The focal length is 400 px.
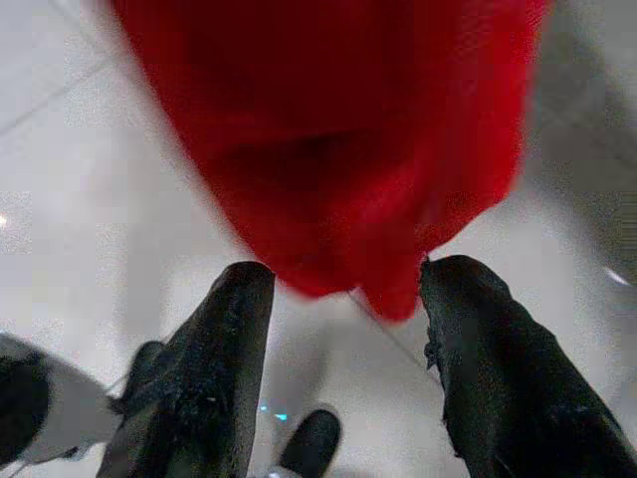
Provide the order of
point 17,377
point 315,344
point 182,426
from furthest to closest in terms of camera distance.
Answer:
point 315,344 → point 17,377 → point 182,426

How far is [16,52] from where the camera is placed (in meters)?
0.842

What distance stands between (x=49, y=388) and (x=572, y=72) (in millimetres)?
1050

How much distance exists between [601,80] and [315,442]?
920 millimetres

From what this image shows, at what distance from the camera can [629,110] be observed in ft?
2.740

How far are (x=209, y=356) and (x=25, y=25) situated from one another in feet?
3.680

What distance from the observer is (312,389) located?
608 millimetres

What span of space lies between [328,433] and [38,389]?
39.0cm

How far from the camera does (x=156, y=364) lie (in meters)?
0.064

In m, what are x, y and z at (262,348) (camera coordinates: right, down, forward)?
(-0.013, 0.026, 0.092)

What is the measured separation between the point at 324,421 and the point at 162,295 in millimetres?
324

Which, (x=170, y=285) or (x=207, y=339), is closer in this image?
(x=207, y=339)

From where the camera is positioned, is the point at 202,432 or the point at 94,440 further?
the point at 94,440

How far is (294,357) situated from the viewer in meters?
0.620

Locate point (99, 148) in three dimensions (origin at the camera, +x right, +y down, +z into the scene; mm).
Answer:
(-430, -171, 774)

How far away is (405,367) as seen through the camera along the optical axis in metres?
0.616

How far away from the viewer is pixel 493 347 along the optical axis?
0.220 ft

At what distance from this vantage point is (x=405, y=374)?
613 millimetres

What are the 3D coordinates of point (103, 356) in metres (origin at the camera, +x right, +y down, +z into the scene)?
(-0.341, 0.188, 0.626)

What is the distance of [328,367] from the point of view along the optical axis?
617mm

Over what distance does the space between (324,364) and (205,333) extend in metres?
0.580

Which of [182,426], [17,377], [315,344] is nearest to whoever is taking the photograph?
[182,426]
